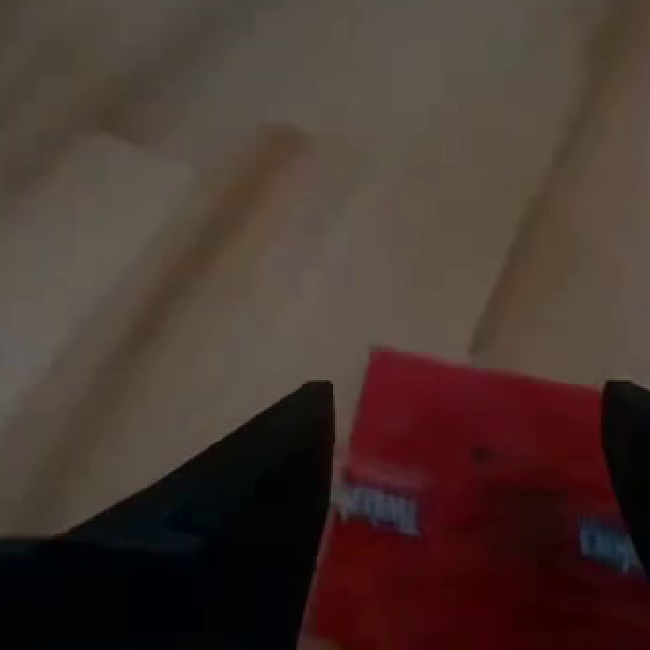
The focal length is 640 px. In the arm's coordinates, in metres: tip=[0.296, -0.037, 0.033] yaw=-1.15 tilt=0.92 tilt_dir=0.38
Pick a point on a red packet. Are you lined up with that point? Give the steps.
Red packet: pixel (478, 558)
Going straight down, the gripper lands at: (453, 480)
Offset right in the image ~ 0.006 m
Offset up in the image ~ -0.017 m
Image right, in the arm's axes = (cos(yaw), sin(yaw)) = (cos(-1.15), sin(-1.15)) = (0.408, -0.913)
Image up, in the arm's axes = (-sin(yaw), cos(yaw)) = (0.913, 0.408)
Move = offset right * image right + offset up * image up = 0.006 * (0.408, -0.913) + (-0.017) * (0.913, 0.408) = (-0.013, -0.012) m
Target = tip + move = (0.296, -0.037) + (-0.013, -0.012) = (0.283, -0.049) m
Length of the move = sqrt((-0.013)**2 + (-0.012)**2) = 0.018 m
Lined up (within 0.02 m)? 0.018 < 0.02, so yes
